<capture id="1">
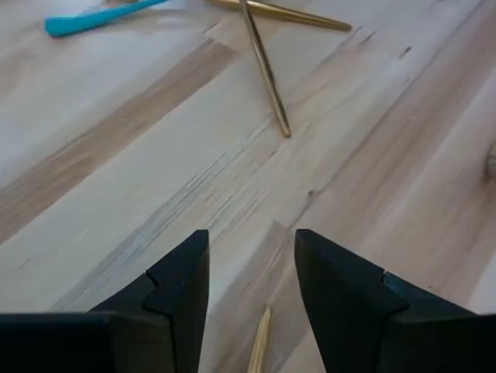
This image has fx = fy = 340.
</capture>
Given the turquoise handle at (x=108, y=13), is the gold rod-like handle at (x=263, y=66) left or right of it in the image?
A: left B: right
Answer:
B
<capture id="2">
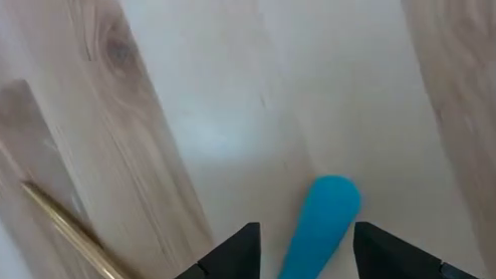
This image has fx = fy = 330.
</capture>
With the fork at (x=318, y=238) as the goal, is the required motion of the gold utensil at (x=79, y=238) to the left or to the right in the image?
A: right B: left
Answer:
A
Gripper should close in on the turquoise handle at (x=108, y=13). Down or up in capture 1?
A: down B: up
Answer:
B
